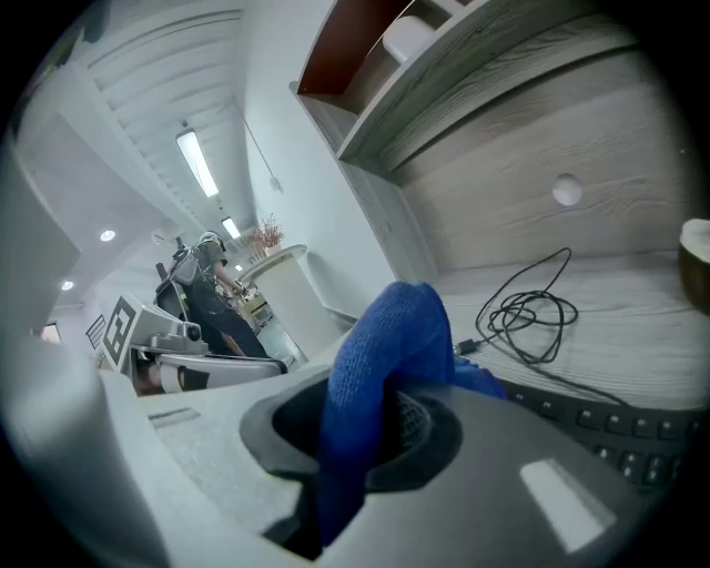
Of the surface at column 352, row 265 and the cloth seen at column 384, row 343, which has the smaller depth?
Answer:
The cloth seen at column 384, row 343
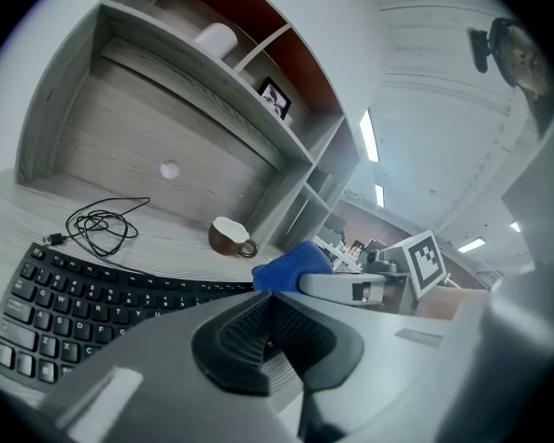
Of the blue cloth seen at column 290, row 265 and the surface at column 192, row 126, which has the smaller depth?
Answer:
The blue cloth seen at column 290, row 265
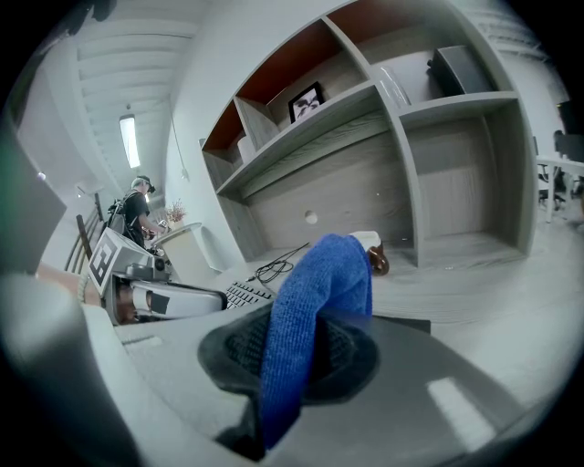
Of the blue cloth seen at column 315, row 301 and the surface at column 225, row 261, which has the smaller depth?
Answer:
The blue cloth seen at column 315, row 301
